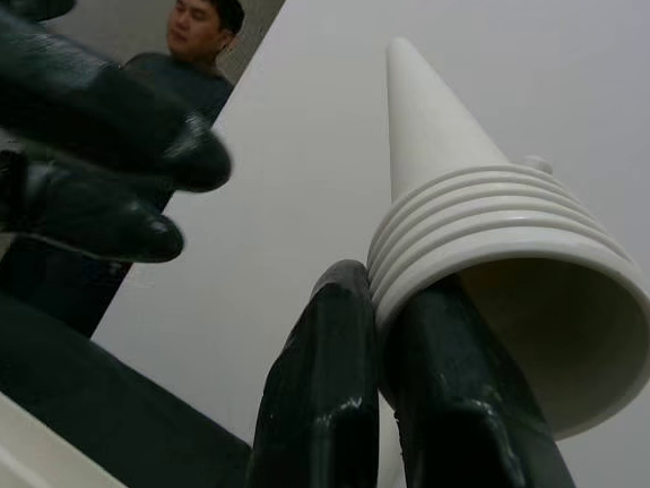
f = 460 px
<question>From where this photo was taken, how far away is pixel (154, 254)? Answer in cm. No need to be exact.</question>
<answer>approximately 17 cm</answer>
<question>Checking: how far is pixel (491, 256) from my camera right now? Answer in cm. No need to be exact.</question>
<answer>approximately 6 cm</answer>
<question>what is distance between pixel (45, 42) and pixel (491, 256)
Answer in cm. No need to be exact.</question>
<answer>approximately 9 cm</answer>
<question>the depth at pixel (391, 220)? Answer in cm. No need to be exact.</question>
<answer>approximately 9 cm</answer>
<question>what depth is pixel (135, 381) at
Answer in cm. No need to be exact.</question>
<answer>approximately 59 cm</answer>
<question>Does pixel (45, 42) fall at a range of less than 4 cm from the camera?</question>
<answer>no</answer>
